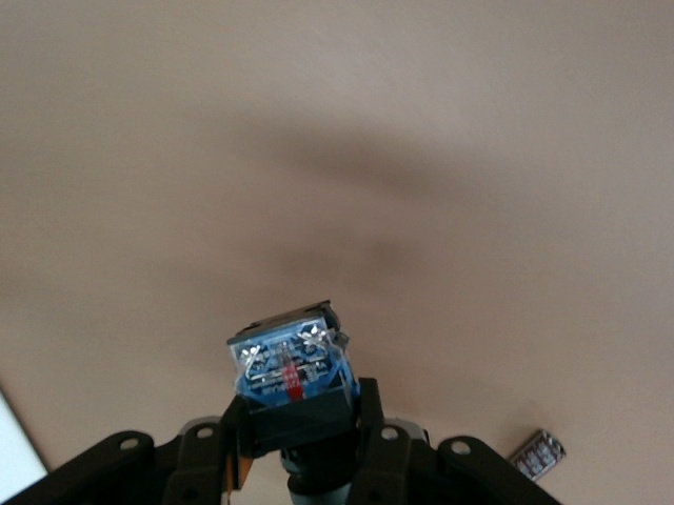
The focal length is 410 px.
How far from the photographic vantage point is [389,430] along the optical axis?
0.383 ft

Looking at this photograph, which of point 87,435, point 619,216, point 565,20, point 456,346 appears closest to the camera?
point 565,20

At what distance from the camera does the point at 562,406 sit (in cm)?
42.7

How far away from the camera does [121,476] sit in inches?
3.92

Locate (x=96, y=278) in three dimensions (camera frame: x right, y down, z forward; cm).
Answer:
(-25.1, 2.5, 41.8)

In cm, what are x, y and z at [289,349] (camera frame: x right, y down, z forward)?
(-1.7, 3.3, 13.9)

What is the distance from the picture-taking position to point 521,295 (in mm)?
389

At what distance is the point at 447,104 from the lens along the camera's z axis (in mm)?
338

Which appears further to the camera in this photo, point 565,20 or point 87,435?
point 87,435

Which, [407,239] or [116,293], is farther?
[116,293]

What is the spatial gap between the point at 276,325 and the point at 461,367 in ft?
1.07

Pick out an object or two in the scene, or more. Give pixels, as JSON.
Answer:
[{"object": "blue-clear block", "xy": [290, 363]}]

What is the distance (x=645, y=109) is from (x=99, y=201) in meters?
0.49

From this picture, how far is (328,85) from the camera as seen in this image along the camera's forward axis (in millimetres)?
340

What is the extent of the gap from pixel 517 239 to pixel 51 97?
0.44 metres

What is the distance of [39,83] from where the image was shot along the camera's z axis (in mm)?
357

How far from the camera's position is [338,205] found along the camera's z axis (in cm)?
37.4

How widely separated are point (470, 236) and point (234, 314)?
24.6 cm
